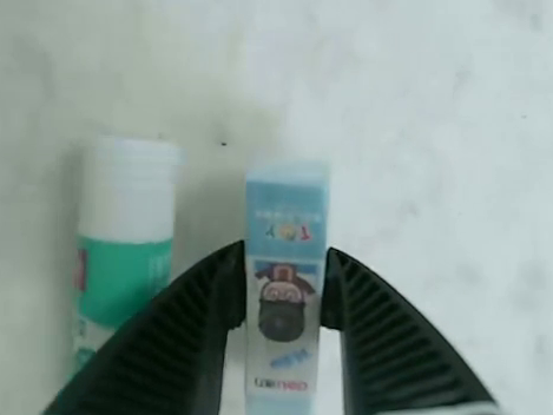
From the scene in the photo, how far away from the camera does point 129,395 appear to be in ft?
0.300

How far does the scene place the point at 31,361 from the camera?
15.1cm

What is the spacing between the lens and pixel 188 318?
10.9 centimetres

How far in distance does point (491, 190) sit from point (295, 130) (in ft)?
0.197

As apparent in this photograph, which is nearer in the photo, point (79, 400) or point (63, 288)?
point (79, 400)

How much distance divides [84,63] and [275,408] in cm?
10.4

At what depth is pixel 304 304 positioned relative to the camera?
126mm

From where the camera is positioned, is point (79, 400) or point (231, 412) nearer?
point (79, 400)

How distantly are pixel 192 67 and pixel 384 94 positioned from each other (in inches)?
2.14

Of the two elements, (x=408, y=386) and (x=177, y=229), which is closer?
(x=408, y=386)

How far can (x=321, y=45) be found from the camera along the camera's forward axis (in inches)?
5.87

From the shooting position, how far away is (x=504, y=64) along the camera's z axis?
0.149 meters

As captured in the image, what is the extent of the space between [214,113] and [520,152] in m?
0.089

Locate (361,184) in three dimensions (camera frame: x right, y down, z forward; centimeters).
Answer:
(2.5, -0.7, 15.2)

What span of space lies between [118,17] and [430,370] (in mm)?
119

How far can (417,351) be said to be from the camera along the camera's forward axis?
9.9cm

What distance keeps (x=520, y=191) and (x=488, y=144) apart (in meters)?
0.017

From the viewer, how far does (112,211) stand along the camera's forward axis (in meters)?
0.131

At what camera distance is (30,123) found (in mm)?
147

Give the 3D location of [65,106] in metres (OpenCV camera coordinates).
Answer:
(-0.056, -0.027, 0.147)

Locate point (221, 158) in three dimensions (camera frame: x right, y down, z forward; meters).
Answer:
(-0.015, -0.014, 0.150)
